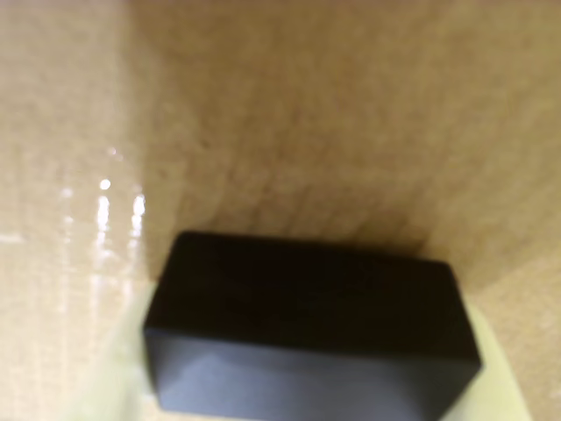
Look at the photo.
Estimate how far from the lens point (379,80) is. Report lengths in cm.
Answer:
About 8.6 cm.
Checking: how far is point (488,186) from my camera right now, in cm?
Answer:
Approximately 9.9 cm.
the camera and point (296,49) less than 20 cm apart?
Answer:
Yes.
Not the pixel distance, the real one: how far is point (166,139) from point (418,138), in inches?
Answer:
Approximately 1.3 in.
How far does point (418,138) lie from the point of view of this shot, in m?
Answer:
Estimated at 0.093 m.
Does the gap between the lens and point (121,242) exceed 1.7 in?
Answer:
Yes.
